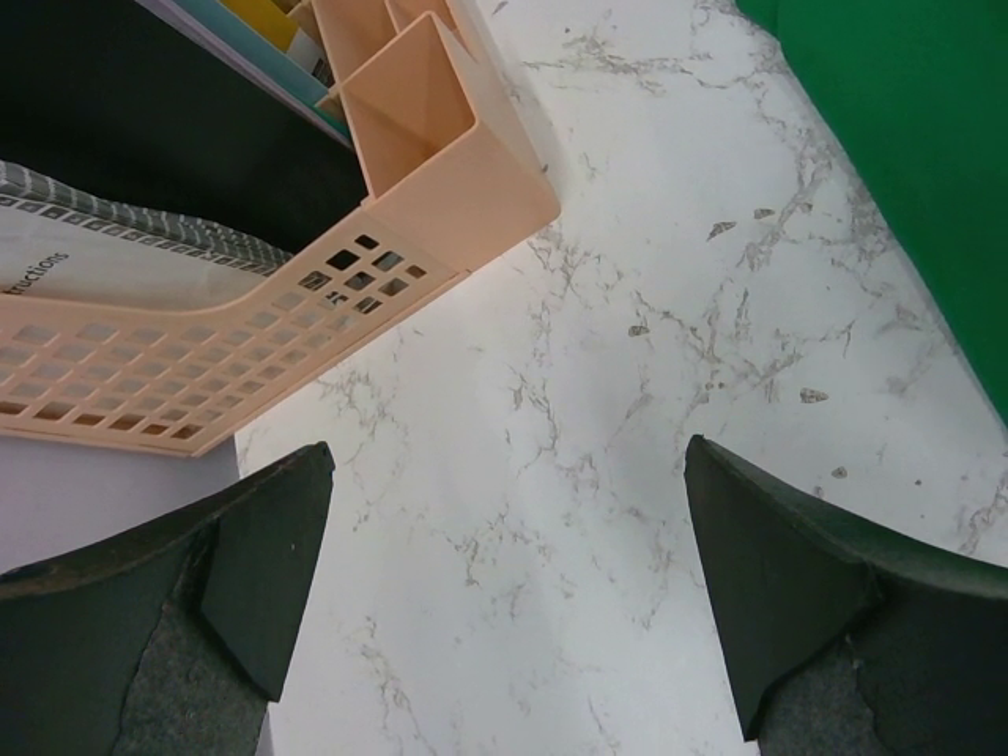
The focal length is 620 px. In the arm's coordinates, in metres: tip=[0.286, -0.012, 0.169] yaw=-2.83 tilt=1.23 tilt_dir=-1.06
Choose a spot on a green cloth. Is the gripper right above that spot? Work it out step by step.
Green cloth: pixel (904, 77)
Going straight down, the gripper lands at: (680, 509)
Gap right in the picture ≈ 0.117 m
Gap up in the picture ≈ 0.174 m
Picture right, in the arm's axes = (cos(yaw), sin(yaw)) = (cos(-2.83), sin(-2.83)) = (-0.952, -0.307)
Picture up, in the arm's axes = (-sin(yaw), cos(yaw)) = (0.307, -0.952)
Move = gap right × picture right + gap up × picture up = 0.117 × (-0.952, -0.307) + 0.174 × (0.307, -0.952) = (-0.058, -0.202) m
Target = tip + move = (0.286, -0.012) + (-0.058, -0.202) = (0.228, -0.214) m
Distance to move = √((-0.058)² + (-0.202)²) = 0.210 m
Lined up (within 0.02 m)? 0.210 ≥ 0.02, so no
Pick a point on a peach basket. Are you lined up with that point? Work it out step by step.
Peach basket: pixel (92, 374)
Going straight down, the gripper lands at: (680, 509)
Gap right in the picture ≈ -0.280 m
Gap up in the picture ≈ 0.077 m
Picture right, in the arm's axes = (cos(yaw), sin(yaw)) = (cos(-2.83), sin(-2.83)) = (-0.952, -0.307)
Picture up, in the arm's axes = (-sin(yaw), cos(yaw)) = (0.307, -0.952)
Move = gap right × picture right + gap up × picture up = -0.280 × (-0.952, -0.307) + 0.077 × (0.307, -0.952) = (0.290, 0.013) m
Target = tip + move = (0.286, -0.012) + (0.290, 0.013) = (0.576, 0.001) m
Distance to move = √(0.290² + 0.013²) = 0.290 m
Lined up (within 0.02 m)? 0.290 ≥ 0.02, so no
